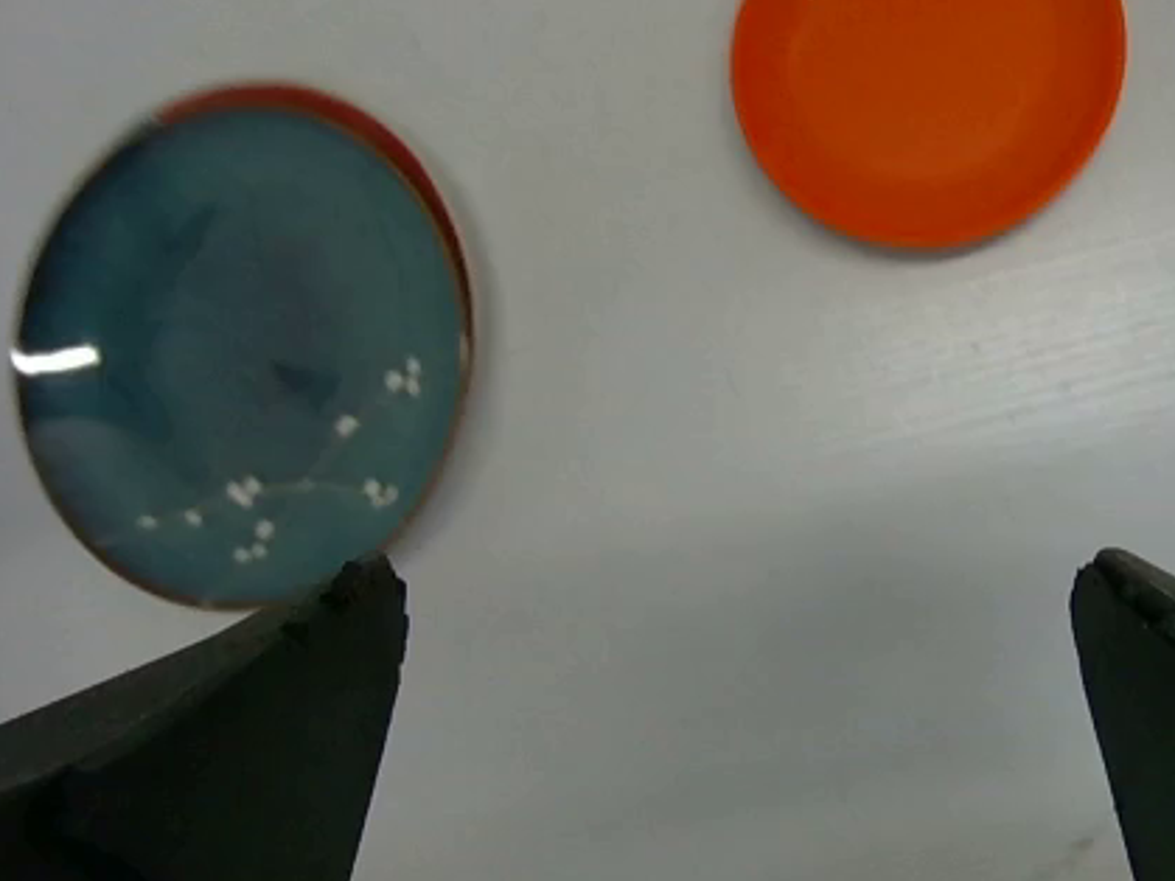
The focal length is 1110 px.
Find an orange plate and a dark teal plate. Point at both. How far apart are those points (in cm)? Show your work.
Orange plate: pixel (932, 35), depth ≈ 43.5 cm
Dark teal plate: pixel (245, 349), depth ≈ 48.3 cm
Difference in the image plane ≈ 31.8 cm
Depth difference = 48.3 − 43.5 = 4.8 cm
Total distance = √(difference in the image plane² + depth difference²) = √(31.8² + 4.8²) = 32.2 cm
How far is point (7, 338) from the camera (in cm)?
52.2
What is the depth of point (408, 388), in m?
0.465
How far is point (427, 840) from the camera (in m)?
0.481
